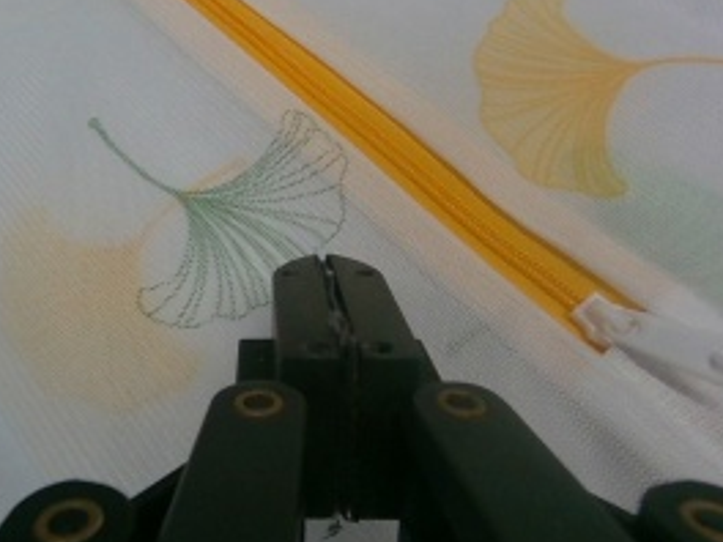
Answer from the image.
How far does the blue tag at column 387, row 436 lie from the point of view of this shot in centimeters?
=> No blue tag in view, so I can't say.
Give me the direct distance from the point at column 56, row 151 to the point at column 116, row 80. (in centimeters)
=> About 2.3 cm.
